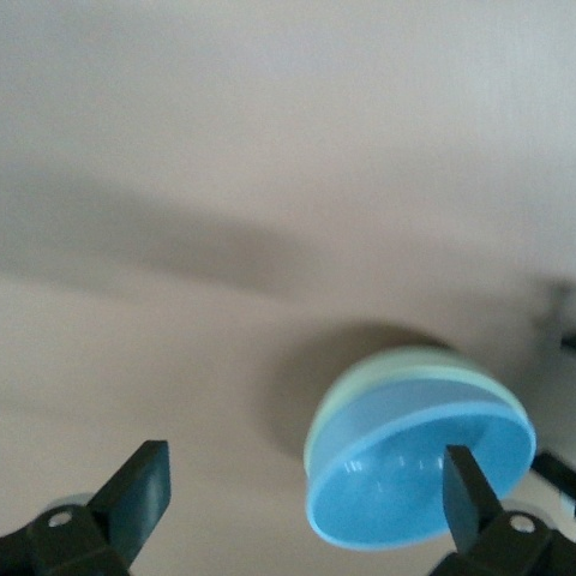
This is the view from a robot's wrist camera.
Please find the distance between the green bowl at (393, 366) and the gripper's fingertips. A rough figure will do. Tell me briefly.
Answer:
4 inches from the fingertips.
